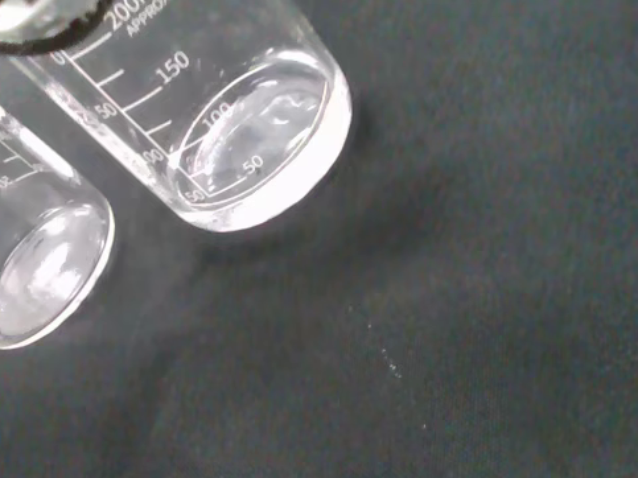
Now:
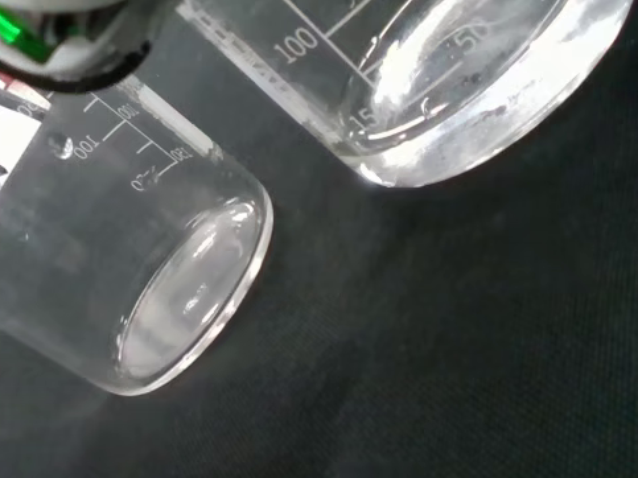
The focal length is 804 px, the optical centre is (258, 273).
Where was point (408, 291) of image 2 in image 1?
[209, 302]
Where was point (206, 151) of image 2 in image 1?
[67, 176]
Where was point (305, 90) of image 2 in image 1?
[152, 175]
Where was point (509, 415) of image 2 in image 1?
[258, 383]
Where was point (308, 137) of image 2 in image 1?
hidden
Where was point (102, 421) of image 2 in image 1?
out of view
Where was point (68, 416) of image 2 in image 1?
out of view
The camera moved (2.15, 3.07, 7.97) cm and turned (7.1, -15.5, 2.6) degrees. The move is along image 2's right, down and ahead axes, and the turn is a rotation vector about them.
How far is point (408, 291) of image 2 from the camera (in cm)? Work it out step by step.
Same point in image 1: (209, 302)
Lens distortion: small
With the camera's turn undone = (209, 302) rotated by (-7.1, 15.5, -2.6) degrees = (434, 402)
Parallax in y = 402 - 291 = 111 px
Pixels from centre = 402 - 273 = 129 px
Depth = (focal length * move down - pixels from centre * move ahead) / parallax = (804 * 3.07 - 129 * 7.97) / 111 = (2468.28 - 1028.13) / 111 = 1440.15 / 111 = 13.0 cm
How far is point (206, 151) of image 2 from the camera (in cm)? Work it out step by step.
Same point in image 1: (67, 176)
Lens distortion: small
With the camera's turn undone = (67, 176) rotated by (-7.1, 15.5, -2.6) degrees = (287, 281)
Parallax in y = 281 - 151 = 130 px
Pixels from centre = 281 - 273 = 8 px
Depth = (focal length * move down - pixels from centre * move ahead) / parallax = (804 * 3.07 - 8 * 7.97) / 130 = (2468.28 - 63.76) / 130 = 2404.52 / 130 = 18.5 cm
